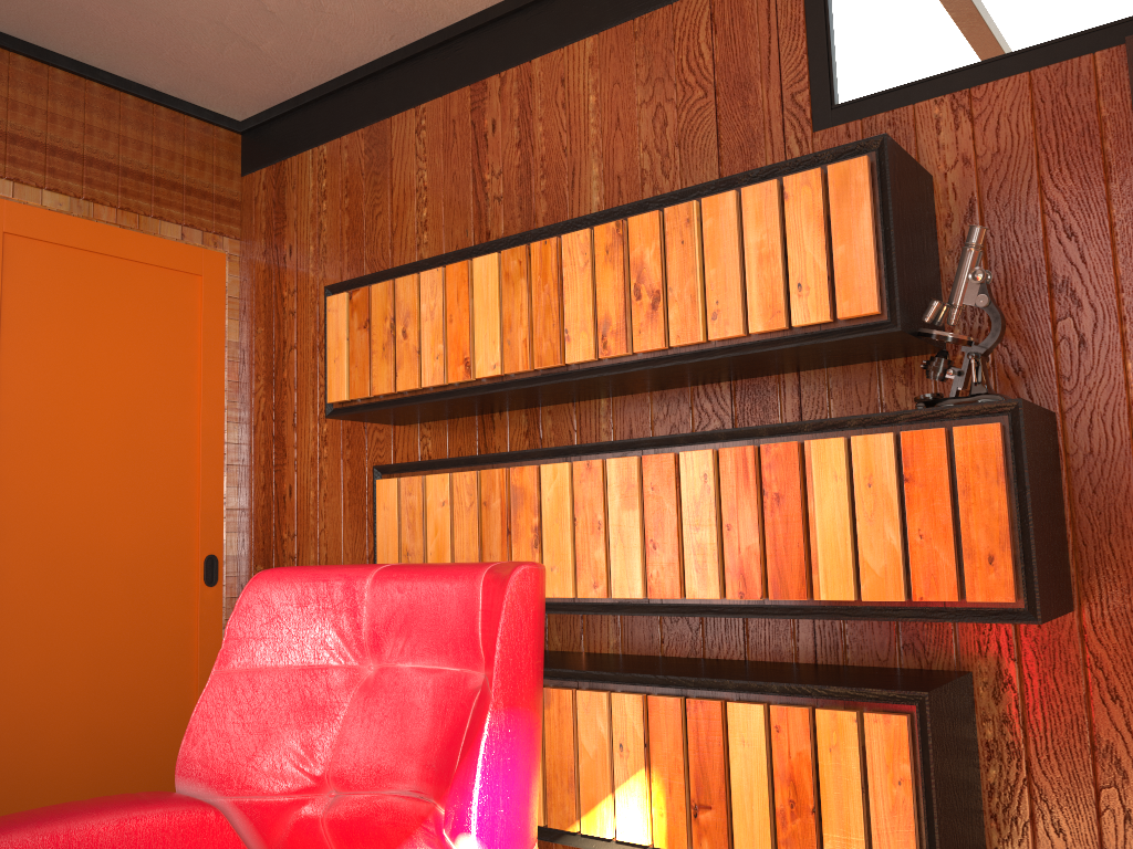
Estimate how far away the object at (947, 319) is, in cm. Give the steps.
Endpoints: (970, 225), (963, 404)
True size: about 34.5 cm
Size in the image = sqrt((970 - 963)^2 + (404 - 225)^2) = 179 px
Focal length: about 980 px
Depth = focal length * true size / size in the image = 980 * 34.5 / 179 = 188.9 cm
